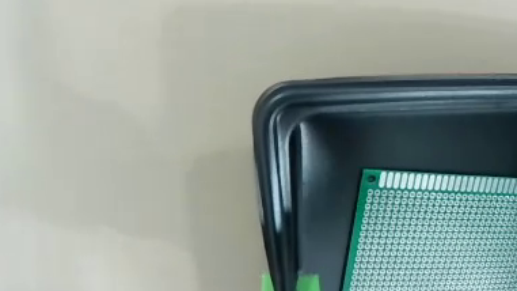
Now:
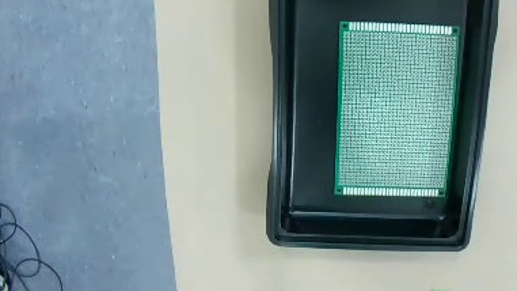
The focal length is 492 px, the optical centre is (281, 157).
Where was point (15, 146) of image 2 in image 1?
out of view
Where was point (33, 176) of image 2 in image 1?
out of view
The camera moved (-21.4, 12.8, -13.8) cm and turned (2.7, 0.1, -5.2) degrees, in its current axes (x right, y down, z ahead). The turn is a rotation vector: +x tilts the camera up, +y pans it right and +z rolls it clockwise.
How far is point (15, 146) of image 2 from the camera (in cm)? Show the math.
Same point in image 1: out of view, so can't triangulate
Estimated depth ~ 130.1 cm
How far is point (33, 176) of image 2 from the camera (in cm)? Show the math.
Same point in image 1: out of view, so can't triangulate
Estimated depth ~ 132.7 cm
